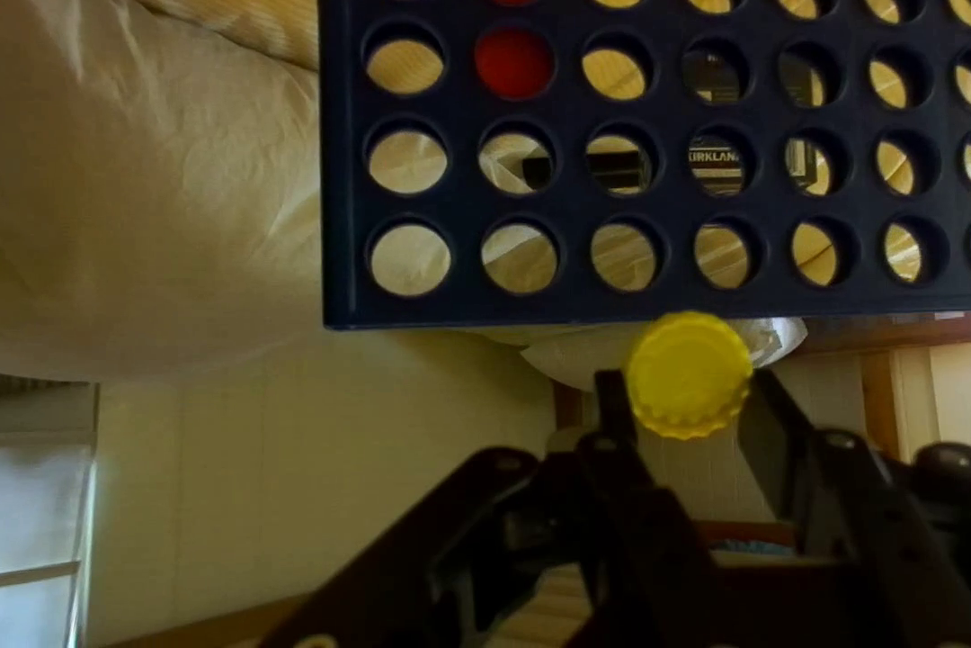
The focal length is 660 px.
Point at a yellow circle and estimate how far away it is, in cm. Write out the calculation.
Location: (690, 376)
Endpoints: (675, 313), (704, 438)
Apparent span = √((704 − 675)² + (438 − 313)²) = 128 px
Physical span ≈ 3.3 cm
Depth = focal length × physical span ÷ apparent span = 660 × 3.3 ÷ 128 = 17.0 cm
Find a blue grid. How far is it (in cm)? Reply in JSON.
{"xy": [673, 162], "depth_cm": 21.6}
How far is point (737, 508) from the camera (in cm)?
181.0
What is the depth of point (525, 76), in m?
0.212
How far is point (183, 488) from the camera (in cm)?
130.0
